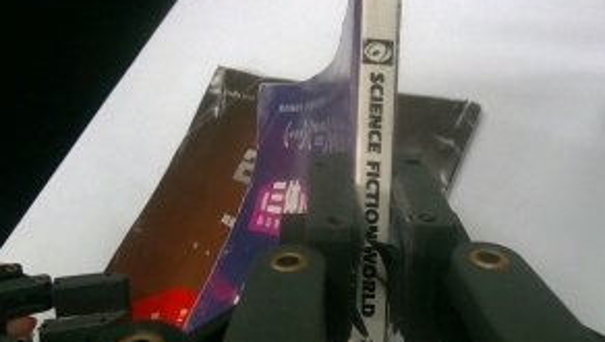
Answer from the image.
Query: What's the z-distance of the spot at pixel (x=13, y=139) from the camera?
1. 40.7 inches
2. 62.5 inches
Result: 1. 40.7 inches
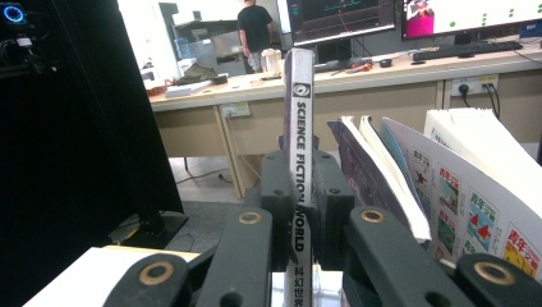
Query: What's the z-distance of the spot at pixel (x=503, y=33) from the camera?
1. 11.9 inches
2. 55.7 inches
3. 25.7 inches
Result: 2. 55.7 inches
